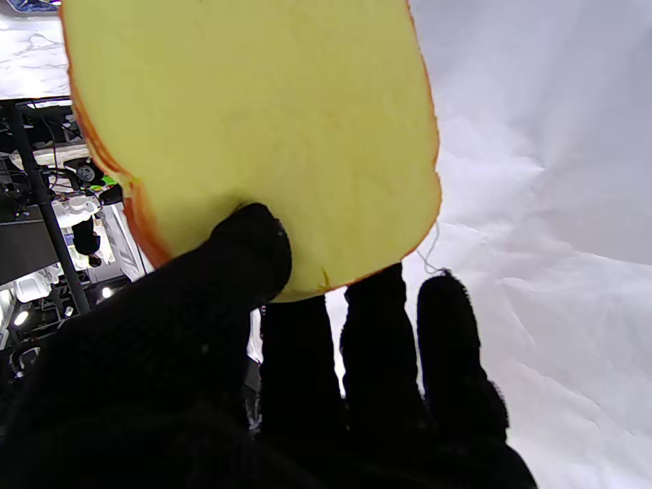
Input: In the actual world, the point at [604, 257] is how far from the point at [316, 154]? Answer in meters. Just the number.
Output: 0.626
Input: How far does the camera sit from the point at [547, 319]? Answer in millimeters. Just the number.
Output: 645
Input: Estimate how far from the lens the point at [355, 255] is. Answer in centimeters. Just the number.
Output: 11.5
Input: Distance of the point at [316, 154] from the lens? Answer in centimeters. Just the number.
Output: 11.2
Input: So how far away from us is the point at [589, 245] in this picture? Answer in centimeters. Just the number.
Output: 59.5
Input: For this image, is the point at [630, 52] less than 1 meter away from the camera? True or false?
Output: true
